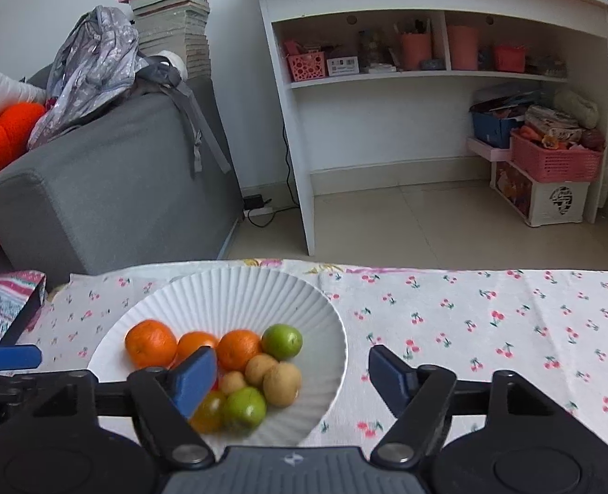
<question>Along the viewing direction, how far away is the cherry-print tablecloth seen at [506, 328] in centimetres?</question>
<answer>25.6 centimetres.</answer>
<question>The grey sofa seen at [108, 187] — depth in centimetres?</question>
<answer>48.2 centimetres.</answer>
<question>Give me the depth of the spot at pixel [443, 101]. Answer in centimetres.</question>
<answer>109.6 centimetres.</answer>
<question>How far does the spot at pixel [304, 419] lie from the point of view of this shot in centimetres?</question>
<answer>18.7 centimetres.</answer>
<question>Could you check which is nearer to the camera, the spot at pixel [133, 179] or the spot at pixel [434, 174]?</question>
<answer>The spot at pixel [133, 179].</answer>
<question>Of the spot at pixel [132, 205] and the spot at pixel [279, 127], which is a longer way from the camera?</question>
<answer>The spot at pixel [279, 127].</answer>
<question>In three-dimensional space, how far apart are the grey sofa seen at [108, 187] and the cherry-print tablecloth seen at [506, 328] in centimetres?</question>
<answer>55.5 centimetres.</answer>
